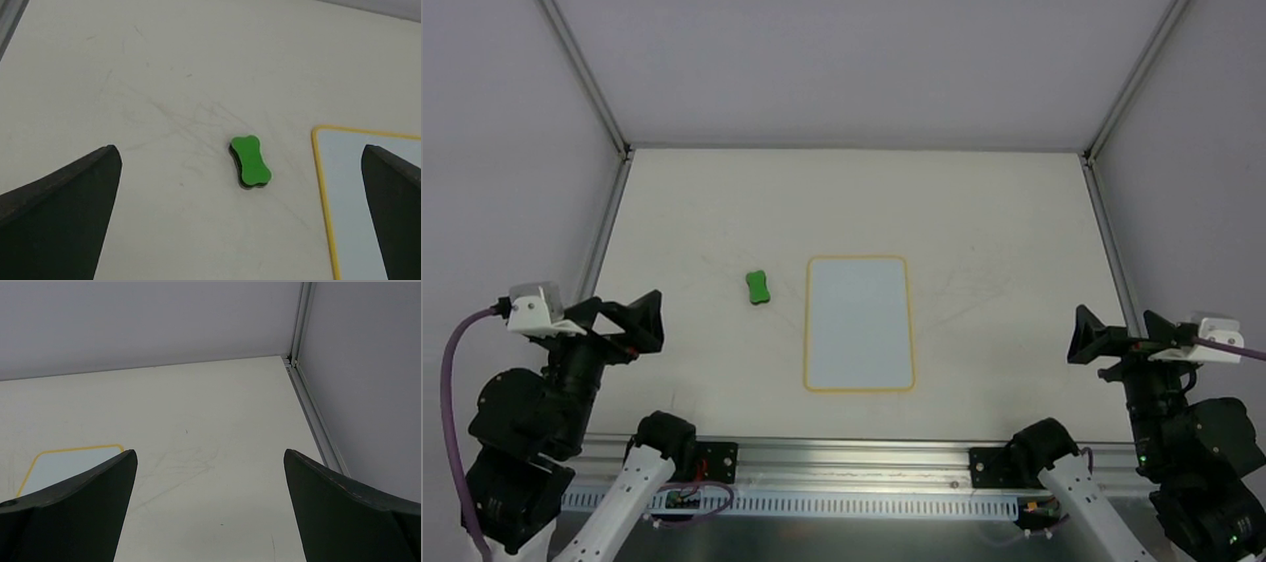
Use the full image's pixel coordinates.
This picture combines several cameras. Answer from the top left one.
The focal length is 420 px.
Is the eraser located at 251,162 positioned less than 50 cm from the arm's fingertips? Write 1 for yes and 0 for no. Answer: 1
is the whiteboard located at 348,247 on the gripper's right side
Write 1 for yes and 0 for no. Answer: 1
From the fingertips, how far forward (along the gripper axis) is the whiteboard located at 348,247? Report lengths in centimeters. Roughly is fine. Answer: 11 cm
